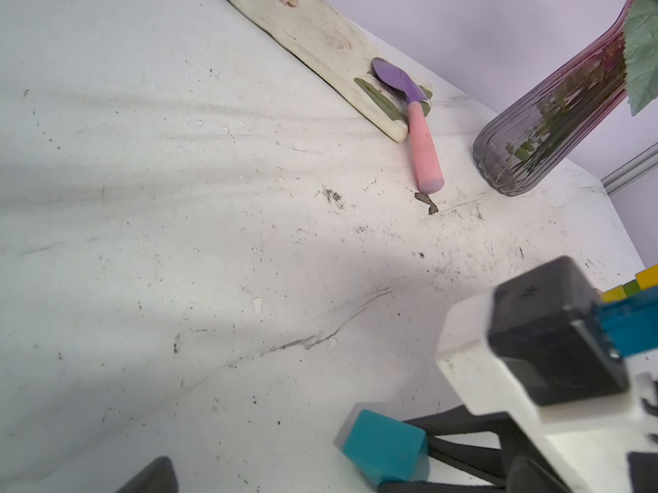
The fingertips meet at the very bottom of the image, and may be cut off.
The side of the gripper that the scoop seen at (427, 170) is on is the right.
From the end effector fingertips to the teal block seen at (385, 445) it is 101 mm.
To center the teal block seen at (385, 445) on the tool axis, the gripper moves 24 mm to the right and 70 mm down.
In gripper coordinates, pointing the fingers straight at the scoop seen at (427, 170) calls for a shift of 90 mm to the right and 37 mm up.
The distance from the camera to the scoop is 345 mm.
